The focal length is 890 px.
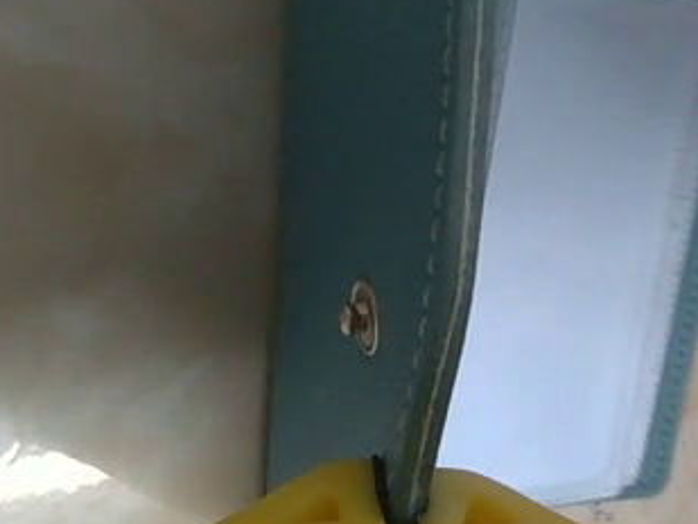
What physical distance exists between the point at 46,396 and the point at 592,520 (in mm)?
159

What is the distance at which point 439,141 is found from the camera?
0.081 meters

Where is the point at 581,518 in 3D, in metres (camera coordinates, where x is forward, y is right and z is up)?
(0.227, 0.059, -0.065)

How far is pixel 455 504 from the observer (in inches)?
3.29

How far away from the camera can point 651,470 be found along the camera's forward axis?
18.6cm

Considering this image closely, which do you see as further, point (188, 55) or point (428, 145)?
point (188, 55)

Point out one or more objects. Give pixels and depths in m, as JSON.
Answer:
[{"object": "teal-blue card holder", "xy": [378, 145], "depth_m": 0.095}]

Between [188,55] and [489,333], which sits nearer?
[188,55]

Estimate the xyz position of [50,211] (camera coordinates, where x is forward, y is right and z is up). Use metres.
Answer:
(0.116, -0.038, 0.007)

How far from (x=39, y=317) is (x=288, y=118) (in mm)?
44

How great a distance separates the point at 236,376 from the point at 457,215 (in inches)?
2.82

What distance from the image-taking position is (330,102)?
11.2 cm

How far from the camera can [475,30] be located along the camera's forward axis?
0.077 m

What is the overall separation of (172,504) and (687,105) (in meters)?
0.114

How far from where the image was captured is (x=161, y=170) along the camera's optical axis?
125 mm

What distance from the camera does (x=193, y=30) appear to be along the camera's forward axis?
12.2cm

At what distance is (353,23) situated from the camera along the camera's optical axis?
102mm

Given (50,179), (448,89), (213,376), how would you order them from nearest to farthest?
(448,89)
(50,179)
(213,376)
